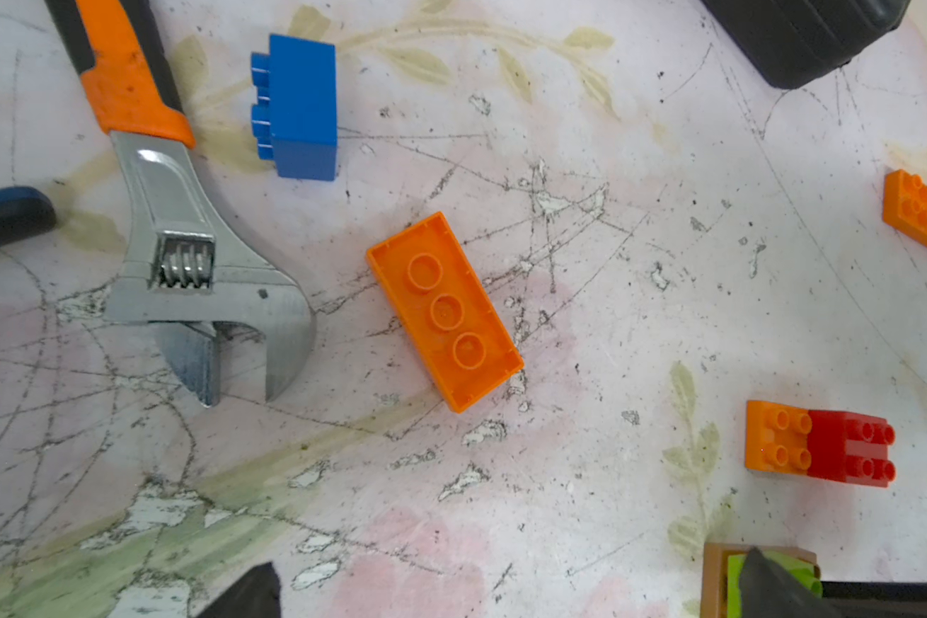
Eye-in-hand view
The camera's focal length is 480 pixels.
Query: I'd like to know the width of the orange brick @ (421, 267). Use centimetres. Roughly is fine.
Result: 3 cm
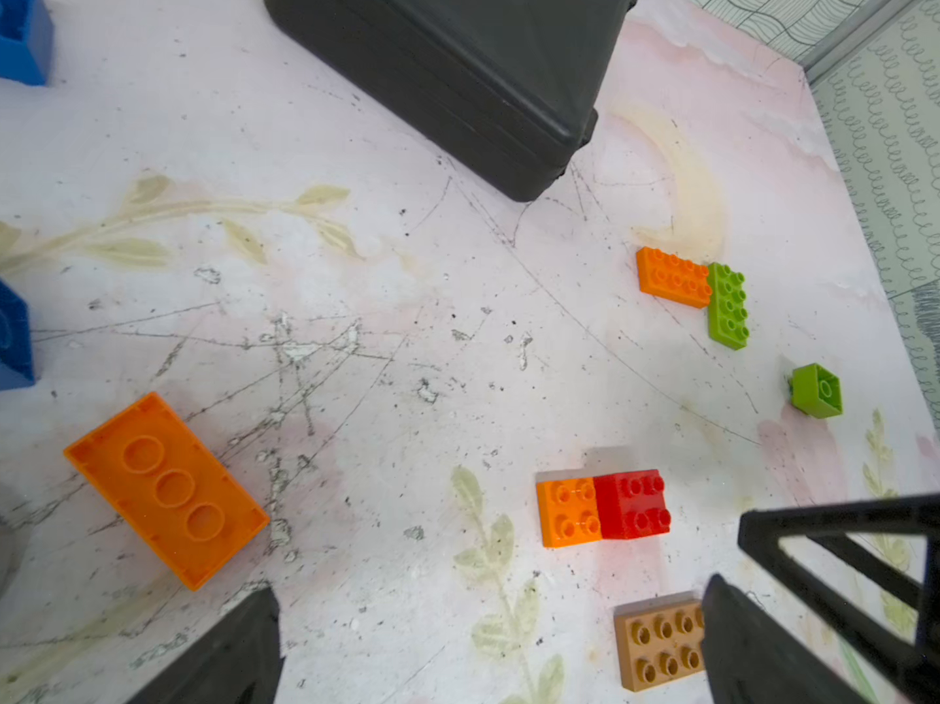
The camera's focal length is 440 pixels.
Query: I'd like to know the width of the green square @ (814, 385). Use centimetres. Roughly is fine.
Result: 4 cm
